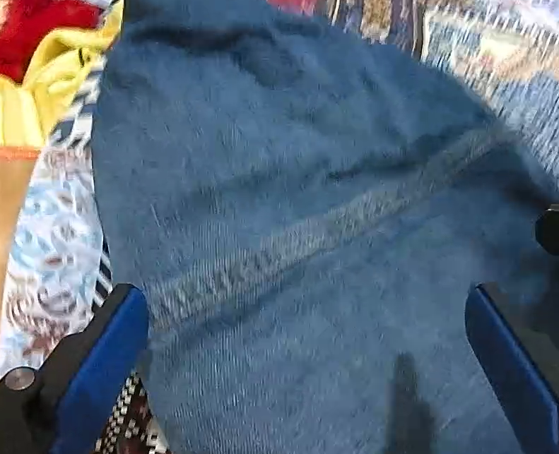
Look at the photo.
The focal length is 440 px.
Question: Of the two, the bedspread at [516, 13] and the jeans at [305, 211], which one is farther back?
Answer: the bedspread

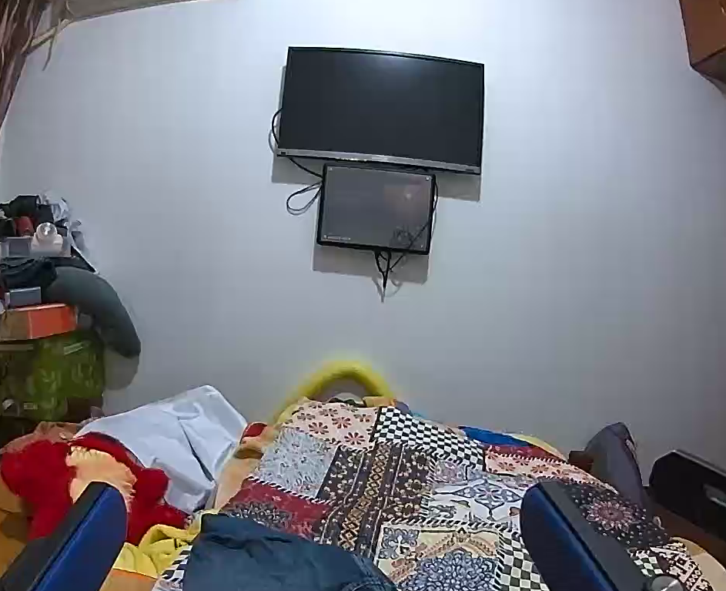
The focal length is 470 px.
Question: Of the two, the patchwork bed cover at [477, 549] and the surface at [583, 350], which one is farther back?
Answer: the surface at [583, 350]

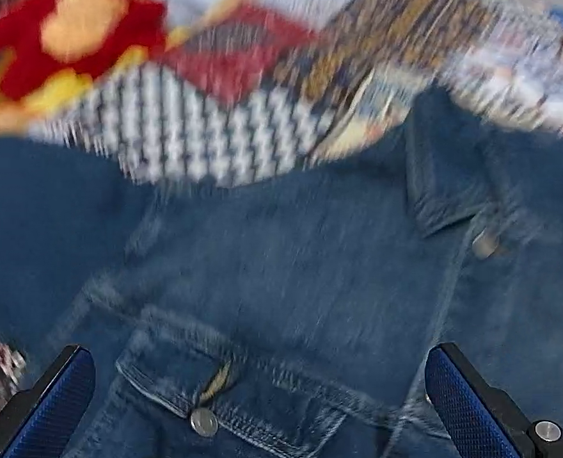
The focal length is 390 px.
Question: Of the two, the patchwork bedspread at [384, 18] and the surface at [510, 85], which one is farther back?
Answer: the patchwork bedspread at [384, 18]

